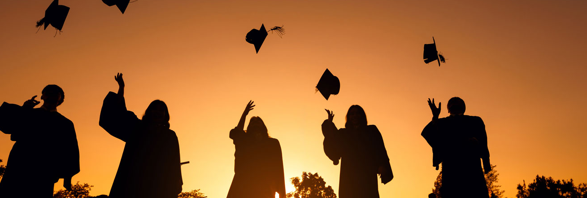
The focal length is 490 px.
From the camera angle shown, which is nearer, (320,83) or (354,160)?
(354,160)

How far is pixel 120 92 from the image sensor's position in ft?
21.3

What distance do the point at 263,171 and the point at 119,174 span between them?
8.31ft

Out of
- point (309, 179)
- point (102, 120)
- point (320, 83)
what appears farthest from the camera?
point (309, 179)

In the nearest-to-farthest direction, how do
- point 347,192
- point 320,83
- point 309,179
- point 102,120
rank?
point 102,120 < point 347,192 < point 320,83 < point 309,179

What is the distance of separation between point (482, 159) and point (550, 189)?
213 feet

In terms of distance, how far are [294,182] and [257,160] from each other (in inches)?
2428

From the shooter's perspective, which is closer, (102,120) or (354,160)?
(102,120)

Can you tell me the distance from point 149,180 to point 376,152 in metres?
3.54

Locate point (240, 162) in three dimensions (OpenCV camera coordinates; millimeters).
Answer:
(-884, 1052, 8187)

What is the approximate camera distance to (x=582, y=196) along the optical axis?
68.1m

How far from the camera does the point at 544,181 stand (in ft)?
219

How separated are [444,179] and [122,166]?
4.35m

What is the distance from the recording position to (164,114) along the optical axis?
6.78 m

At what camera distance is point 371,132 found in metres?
8.00

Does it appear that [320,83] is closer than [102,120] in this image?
No

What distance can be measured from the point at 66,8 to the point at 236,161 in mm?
4331

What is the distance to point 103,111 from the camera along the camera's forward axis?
21.4 ft

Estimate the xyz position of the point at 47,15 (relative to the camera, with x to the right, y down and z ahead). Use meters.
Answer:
(-4.44, -1.50, 8.70)

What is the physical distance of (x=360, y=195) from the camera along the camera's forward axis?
25.3ft

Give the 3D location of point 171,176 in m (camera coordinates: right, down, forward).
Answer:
(-1.69, 1.07, 6.76)

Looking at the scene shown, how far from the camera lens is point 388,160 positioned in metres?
8.00

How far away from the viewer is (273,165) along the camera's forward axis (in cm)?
829
